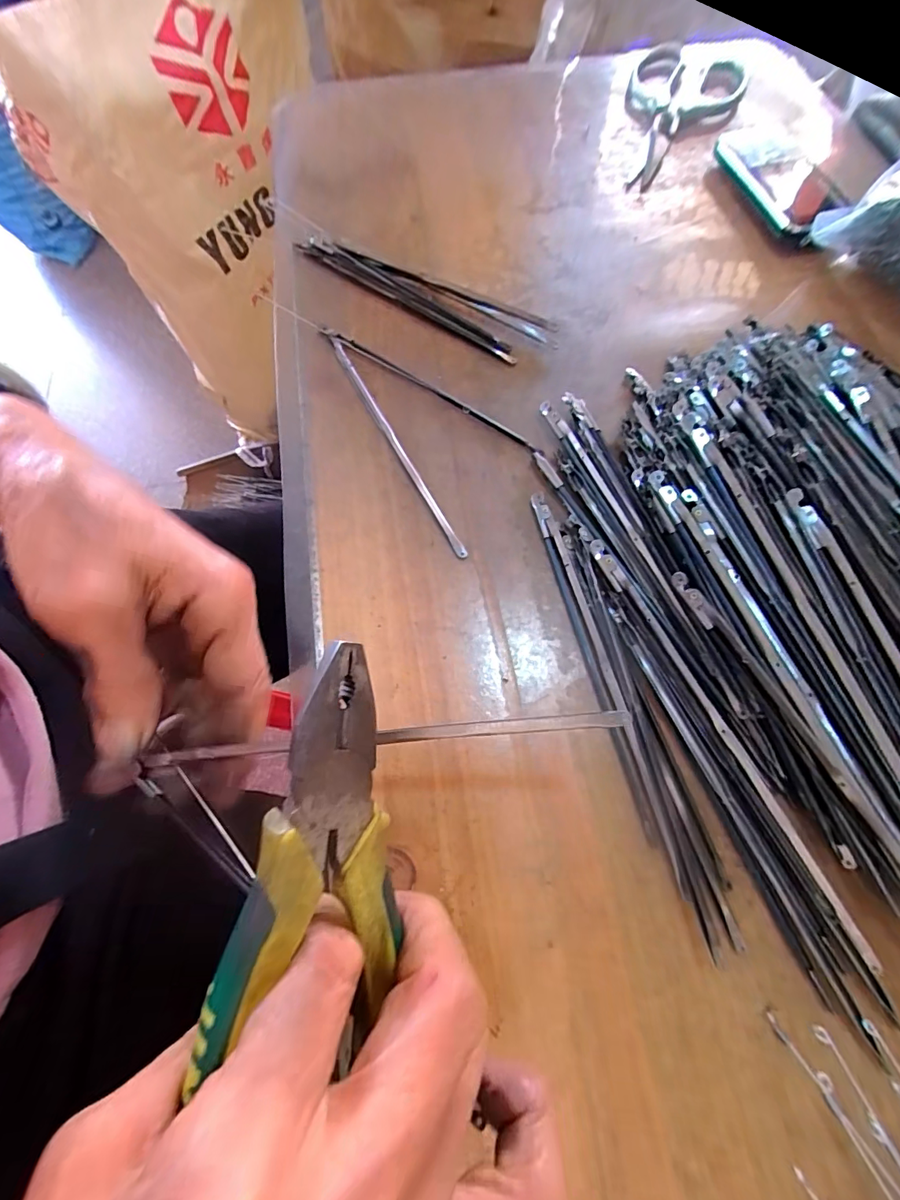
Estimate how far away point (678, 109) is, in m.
0.386
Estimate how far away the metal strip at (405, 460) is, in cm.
26.7
